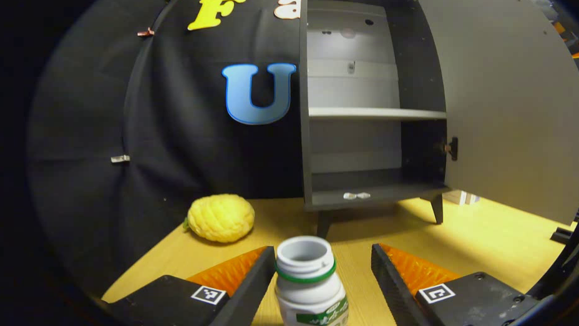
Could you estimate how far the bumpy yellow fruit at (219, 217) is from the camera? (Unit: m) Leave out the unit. 0.454
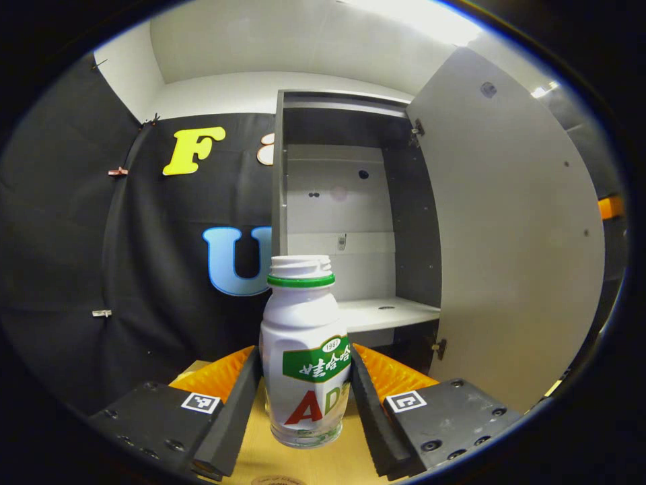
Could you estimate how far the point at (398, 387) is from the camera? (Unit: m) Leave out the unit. 0.080
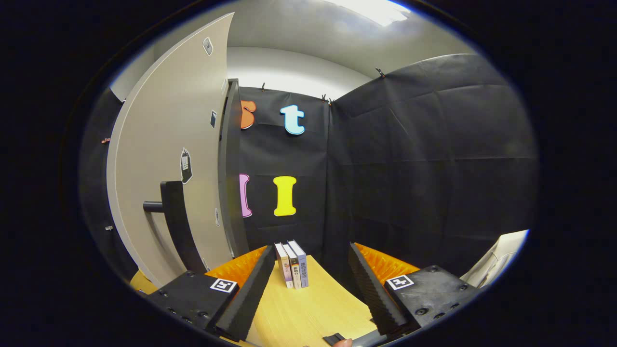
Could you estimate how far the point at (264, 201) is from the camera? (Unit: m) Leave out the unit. 0.902
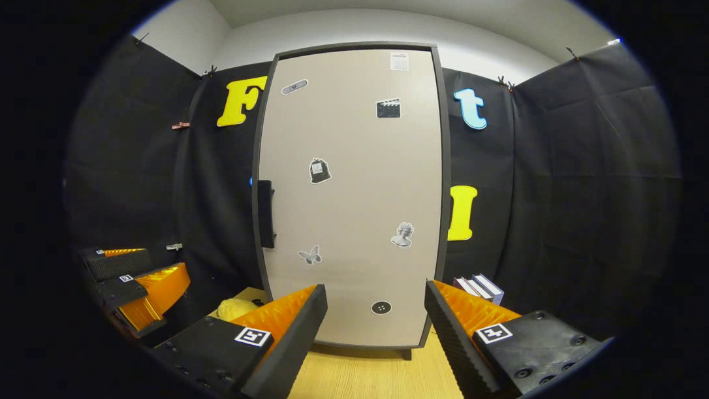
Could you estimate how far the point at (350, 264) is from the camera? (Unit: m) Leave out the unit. 0.365
